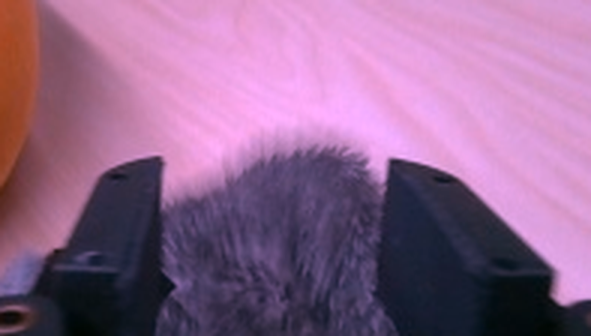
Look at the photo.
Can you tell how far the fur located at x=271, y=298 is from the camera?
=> 5.3 inches
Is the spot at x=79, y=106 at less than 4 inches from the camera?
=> no
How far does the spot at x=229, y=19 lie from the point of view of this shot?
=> 9.9 inches
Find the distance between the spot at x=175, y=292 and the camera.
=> 5.4 inches
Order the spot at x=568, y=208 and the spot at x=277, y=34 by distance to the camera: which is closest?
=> the spot at x=568, y=208
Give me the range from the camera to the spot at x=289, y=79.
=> 9.0 inches
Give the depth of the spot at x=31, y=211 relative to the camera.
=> 7.7 inches
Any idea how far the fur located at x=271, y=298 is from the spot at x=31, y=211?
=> 3.9 inches
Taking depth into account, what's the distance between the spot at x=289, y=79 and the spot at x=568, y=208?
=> 3.8 inches
